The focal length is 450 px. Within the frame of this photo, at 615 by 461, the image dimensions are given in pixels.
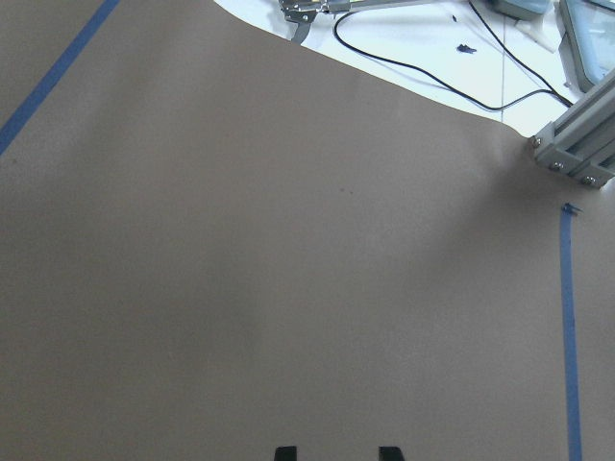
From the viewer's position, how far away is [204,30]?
1.170ft

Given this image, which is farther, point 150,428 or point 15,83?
point 15,83

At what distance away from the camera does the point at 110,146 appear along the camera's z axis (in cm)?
28.9

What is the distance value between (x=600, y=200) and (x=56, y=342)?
0.428 m

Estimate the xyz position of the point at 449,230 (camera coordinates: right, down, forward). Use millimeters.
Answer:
(105, -2, 334)

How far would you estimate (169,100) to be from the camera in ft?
1.043

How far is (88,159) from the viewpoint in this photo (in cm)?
28.1

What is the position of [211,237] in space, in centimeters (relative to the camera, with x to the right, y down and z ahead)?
(-6.0, 0.3, 28.0)

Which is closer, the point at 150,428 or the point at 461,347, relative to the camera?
the point at 150,428

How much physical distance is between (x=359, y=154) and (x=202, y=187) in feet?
0.406

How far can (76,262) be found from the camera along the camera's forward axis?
252mm

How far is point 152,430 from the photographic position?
225 mm

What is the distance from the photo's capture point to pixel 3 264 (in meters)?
0.241

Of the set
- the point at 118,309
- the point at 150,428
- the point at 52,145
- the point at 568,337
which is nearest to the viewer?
the point at 150,428

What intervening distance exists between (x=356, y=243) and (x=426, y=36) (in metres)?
0.433

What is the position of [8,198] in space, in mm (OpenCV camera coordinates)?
(-173, -20, 257)

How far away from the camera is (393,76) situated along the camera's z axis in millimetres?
558

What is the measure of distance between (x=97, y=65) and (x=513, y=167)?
0.337 metres

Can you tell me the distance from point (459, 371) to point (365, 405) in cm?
7.0

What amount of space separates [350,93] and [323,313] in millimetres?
191

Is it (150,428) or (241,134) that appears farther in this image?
(241,134)

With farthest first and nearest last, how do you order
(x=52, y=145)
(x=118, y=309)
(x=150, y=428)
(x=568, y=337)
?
(x=568, y=337), (x=52, y=145), (x=118, y=309), (x=150, y=428)

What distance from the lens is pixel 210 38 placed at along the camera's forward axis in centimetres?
35.5
